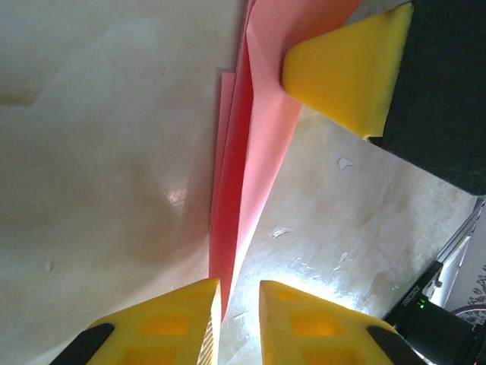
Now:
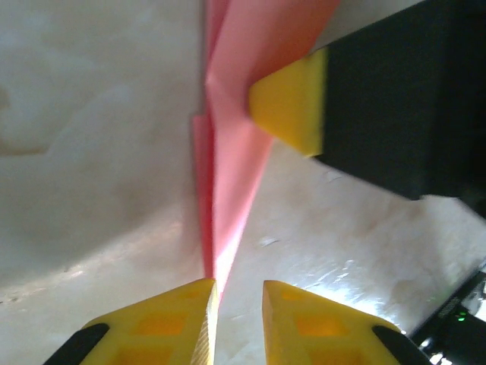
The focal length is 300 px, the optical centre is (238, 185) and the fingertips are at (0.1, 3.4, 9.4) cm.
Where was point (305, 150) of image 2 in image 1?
[362, 130]
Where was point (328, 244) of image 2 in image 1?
[330, 236]
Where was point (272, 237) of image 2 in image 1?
[283, 228]
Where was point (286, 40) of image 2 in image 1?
[328, 3]
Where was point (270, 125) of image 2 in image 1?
[314, 96]
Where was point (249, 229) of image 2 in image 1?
[263, 219]
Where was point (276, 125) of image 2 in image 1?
[322, 96]
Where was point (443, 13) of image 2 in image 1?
out of view
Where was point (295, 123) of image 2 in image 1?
[353, 97]
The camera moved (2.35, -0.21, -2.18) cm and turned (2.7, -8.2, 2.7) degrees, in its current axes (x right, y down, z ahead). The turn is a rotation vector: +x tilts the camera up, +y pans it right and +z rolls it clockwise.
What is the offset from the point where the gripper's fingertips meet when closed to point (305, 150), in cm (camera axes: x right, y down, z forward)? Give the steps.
Same point in image 1: (362, 130)
Lens distortion: small
With the camera's turn undone = (362, 130) rotated by (-2.7, 8.2, -2.7) degrees = (412, 134)
Disparity in x = 412 − 305 = 107 px
Pixels from centre = 412 − 238 = 174 px
Depth = (focal length × move right − pixels from centre × move ahead) / disparity = (300 × 2.35 − 174 × (-2.18)) / 107 = (705 − (-379.32)) / 107 = 1084.32 / 107 = 10.1 cm
Right of the camera = (x − centre x) × depth / focal length = (305 − 238) × 10.1 / 300 = 2.3 cm
Down from the camera = (y − centre y) × depth / focal length = (150 − 185) × 10.1 / 300 = -1.2 cm
Offset = (right, down, depth) − fingertips = (2.3, -1.2, 10.1) − (0.1, 3.4, 9.4) = (2.2, -4.6, 0.7) cm
Would the fingertips close on that exact spot? no
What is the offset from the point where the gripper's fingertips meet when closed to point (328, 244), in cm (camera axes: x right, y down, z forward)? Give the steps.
Same point in image 1: (330, 236)
Lens distortion: small
With the camera's turn undone = (330, 236) rotated by (-2.7, 8.2, -2.7) degrees = (383, 248)
Disparity in x = 383 − 328 = 55 px
Pixels from centre = 383 − 238 = 145 px
Depth = (focal length × move right − pixels from centre × move ahead) / disparity = (300 × 2.35 − 145 × (-2.18)) / 55 = (705 − (-316.1)) / 55 = 1021.1 / 55 = 18.6 cm
Right of the camera = (x − centre x) × depth / focal length = (328 − 238) × 18.6 / 300 = 5.6 cm
Down from the camera = (y − centre y) × depth / focal length = (244 − 185) × 18.6 / 300 = 3.7 cm
Offset = (right, down, depth) − fingertips = (5.6, 3.7, 18.6) − (0.1, 3.4, 9.4) = (5.5, 0.3, 9.2) cm
Would the fingertips close on that exact spot? no
